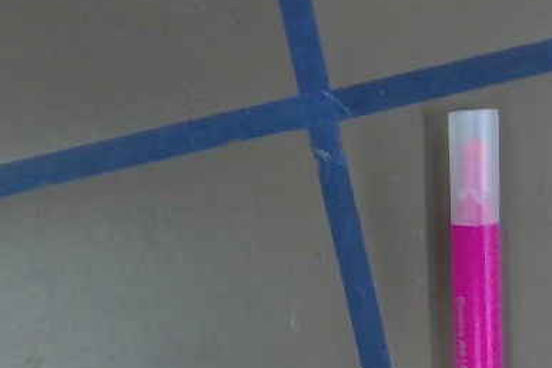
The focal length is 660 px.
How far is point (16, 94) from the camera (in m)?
0.206
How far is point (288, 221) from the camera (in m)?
0.217
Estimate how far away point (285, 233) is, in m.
0.217
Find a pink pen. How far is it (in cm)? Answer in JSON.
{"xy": [474, 139], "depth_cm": 20.4}
